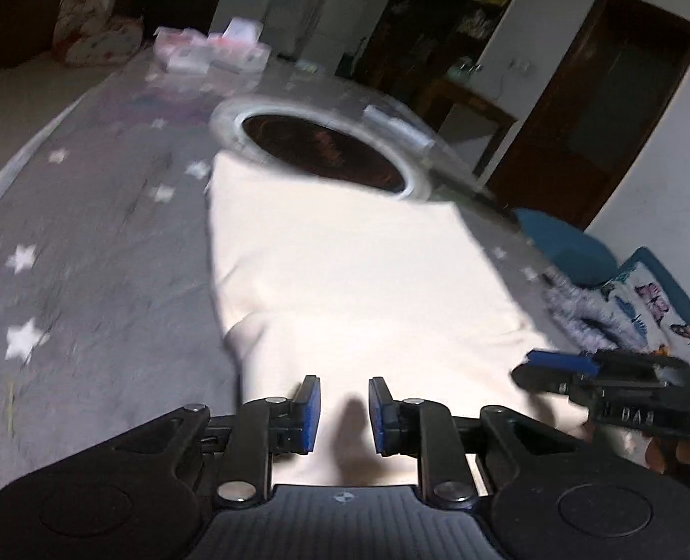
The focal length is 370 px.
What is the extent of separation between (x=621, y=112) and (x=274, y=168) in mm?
2297

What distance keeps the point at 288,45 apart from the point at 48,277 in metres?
4.84

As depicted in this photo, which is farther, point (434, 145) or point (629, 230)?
point (629, 230)

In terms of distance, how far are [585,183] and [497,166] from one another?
0.70m

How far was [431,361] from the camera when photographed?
223 mm

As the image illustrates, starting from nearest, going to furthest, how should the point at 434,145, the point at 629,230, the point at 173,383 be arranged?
the point at 173,383 → the point at 434,145 → the point at 629,230

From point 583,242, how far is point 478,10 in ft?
9.01

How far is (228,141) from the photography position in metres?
0.38

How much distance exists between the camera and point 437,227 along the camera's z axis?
38.5 cm

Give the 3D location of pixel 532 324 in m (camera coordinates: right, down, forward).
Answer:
(0.195, 0.044, 0.350)

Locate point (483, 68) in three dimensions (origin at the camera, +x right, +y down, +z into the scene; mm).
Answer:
(1127, -1748, 2543)

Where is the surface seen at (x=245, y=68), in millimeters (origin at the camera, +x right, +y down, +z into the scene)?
(-202, -432, 650)

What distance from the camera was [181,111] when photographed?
0.40 m

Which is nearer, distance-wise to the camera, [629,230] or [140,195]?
[140,195]

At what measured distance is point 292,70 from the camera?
82.5 cm

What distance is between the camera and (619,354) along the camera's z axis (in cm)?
22.6

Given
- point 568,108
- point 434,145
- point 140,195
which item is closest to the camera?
point 140,195

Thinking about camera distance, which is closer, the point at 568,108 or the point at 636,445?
the point at 636,445

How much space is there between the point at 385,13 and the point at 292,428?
5.25 metres

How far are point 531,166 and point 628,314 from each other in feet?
4.43

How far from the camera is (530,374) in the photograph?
0.24 metres

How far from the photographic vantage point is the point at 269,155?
1.303 ft

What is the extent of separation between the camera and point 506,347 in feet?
0.91
